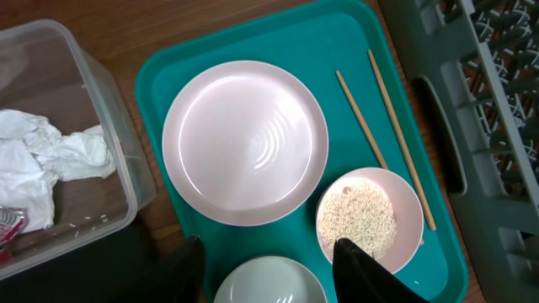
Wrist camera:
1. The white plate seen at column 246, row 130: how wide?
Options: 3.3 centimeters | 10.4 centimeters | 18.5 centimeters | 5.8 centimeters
18.5 centimeters
